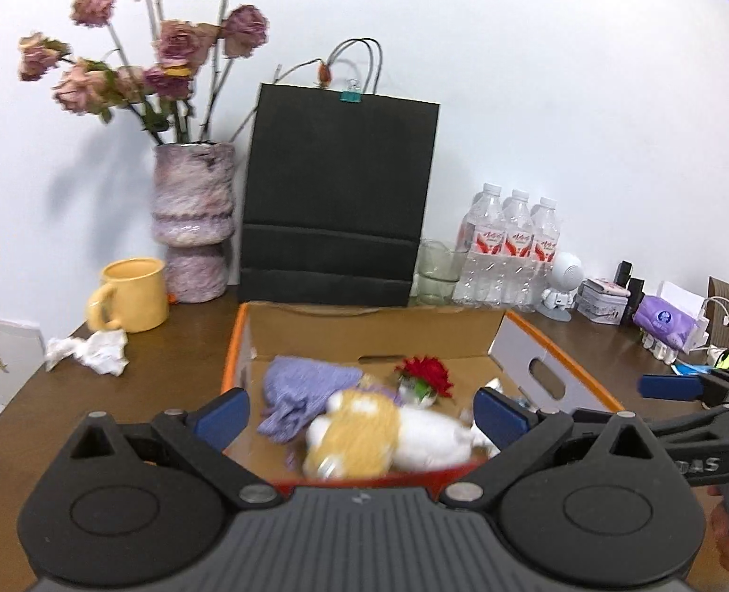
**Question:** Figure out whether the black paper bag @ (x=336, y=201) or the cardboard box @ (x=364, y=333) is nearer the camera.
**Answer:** Of the cardboard box @ (x=364, y=333) and the black paper bag @ (x=336, y=201), nearest the camera position is the cardboard box.

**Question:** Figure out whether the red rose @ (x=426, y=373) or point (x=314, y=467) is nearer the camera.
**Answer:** Of point (x=314, y=467) and the red rose @ (x=426, y=373), nearest the camera position is point (x=314, y=467).

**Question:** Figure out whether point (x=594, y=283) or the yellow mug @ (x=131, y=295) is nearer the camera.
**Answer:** Of the yellow mug @ (x=131, y=295) and point (x=594, y=283), nearest the camera position is the yellow mug @ (x=131, y=295).

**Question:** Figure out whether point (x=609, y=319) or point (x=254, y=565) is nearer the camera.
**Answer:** Of point (x=254, y=565) and point (x=609, y=319), nearest the camera position is point (x=254, y=565).

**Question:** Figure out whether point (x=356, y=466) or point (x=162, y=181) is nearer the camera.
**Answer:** Of point (x=162, y=181) and point (x=356, y=466), nearest the camera position is point (x=356, y=466).

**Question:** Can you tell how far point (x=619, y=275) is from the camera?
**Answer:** Point (x=619, y=275) appears at a camera distance of 0.693 m.

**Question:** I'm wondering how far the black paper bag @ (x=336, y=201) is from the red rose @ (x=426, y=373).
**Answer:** The distance of the red rose @ (x=426, y=373) from the black paper bag @ (x=336, y=201) is about 0.266 m.

